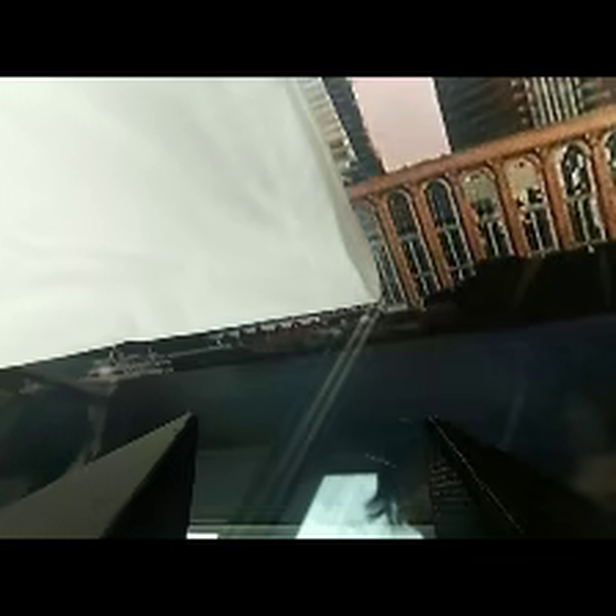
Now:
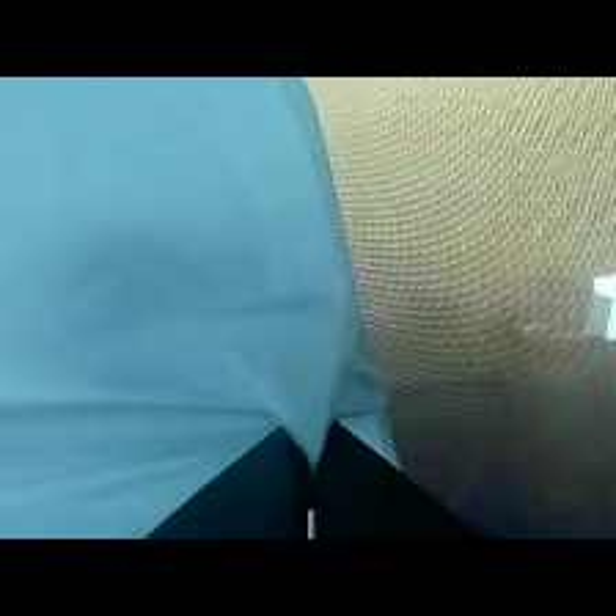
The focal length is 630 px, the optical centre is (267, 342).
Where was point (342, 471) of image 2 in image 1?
on the gripper
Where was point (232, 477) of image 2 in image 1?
on the gripper
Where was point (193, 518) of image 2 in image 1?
on the gripper
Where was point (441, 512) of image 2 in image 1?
on the gripper
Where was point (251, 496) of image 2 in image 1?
on the gripper
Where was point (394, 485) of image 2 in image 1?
on the gripper
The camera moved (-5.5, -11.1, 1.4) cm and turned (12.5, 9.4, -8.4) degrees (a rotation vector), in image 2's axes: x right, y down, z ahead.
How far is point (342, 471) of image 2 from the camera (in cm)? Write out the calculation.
Match in image 1: it moves with the camera, so can't triangulate
Depth: about 12.9 cm
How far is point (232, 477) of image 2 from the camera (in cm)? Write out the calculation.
Match in image 1: it moves with the camera, so can't triangulate
Depth: about 12.2 cm
